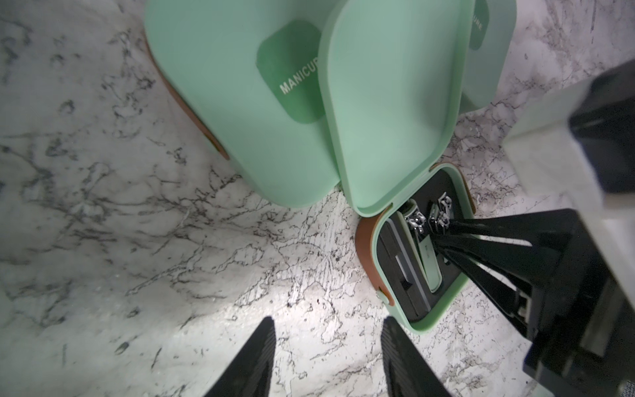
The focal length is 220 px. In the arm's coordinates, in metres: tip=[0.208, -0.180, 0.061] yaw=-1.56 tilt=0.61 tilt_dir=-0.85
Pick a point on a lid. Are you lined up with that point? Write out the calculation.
Lid: pixel (393, 47)
Where the gripper would land, going straight down: (285, 281)
Error right in the picture ~ 0.033 m
Error up in the picture ~ 0.115 m
Picture right, in the arm's axes = (cos(yaw), sin(yaw)) = (cos(-1.56), sin(-1.56)) = (0.011, -1.000)
Picture up, in the arm's axes = (-sin(yaw), cos(yaw)) = (1.000, 0.011)
Move = error right * picture right + error up * picture up = 0.033 * (0.011, -1.000) + 0.115 * (1.000, 0.011) = (0.115, -0.032) m
Target = tip + move = (0.208, -0.180) + (0.115, -0.032) = (0.323, -0.212) m
Distance to move = sqrt(0.115**2 + (-0.032)**2) = 0.119 m
Lined up (within 0.02 m)? 0.119 >= 0.02, so no
